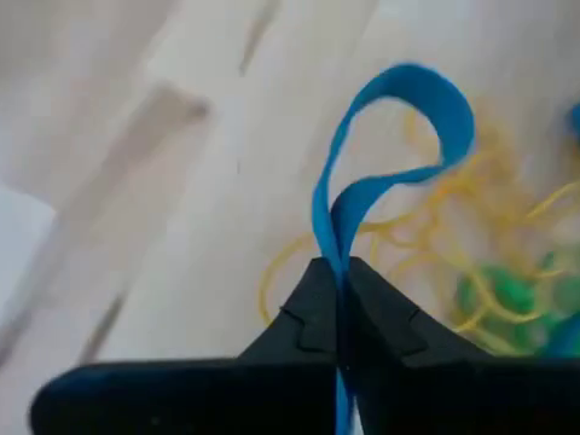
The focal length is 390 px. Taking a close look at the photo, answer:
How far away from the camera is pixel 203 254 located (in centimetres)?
17.2

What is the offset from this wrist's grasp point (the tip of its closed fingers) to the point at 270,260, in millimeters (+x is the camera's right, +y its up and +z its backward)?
(-22, -1, -64)

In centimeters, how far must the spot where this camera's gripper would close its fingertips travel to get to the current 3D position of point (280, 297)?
6.7

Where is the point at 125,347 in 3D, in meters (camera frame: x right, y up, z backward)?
(-0.068, -0.054, -0.164)

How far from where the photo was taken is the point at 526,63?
0.640 ft

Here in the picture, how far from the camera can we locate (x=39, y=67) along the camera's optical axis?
18.0 centimetres

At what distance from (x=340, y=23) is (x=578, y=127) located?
12.3 centimetres

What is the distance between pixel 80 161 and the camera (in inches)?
6.87

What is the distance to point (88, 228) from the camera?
17.0cm

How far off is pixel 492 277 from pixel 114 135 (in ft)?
0.599

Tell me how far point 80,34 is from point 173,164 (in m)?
0.077

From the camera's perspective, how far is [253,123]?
0.182 meters

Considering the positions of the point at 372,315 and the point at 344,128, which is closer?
the point at 372,315

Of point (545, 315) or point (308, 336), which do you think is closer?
point (308, 336)

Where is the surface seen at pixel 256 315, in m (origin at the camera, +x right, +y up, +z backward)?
(-0.014, -0.042, -0.169)

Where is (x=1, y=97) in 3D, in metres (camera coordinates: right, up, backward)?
(-0.128, 0.053, -0.177)

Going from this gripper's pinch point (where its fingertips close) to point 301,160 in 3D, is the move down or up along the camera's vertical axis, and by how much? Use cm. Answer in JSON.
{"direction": "up", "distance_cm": 4.4}

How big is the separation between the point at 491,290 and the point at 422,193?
5.4 centimetres

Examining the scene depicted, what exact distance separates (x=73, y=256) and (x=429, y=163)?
0.538 ft

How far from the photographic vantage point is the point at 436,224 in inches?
7.07

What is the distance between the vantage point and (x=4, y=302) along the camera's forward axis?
0.164 m

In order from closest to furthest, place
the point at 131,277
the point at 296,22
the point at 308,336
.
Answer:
the point at 308,336 → the point at 131,277 → the point at 296,22

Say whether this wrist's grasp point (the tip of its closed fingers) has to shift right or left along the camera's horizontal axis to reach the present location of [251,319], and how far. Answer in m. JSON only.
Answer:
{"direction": "left", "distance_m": 0.030}

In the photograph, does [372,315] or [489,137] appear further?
[489,137]

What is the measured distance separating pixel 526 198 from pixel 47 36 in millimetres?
236

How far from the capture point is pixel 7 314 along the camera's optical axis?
164 mm

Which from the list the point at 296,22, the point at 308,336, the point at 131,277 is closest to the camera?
the point at 308,336
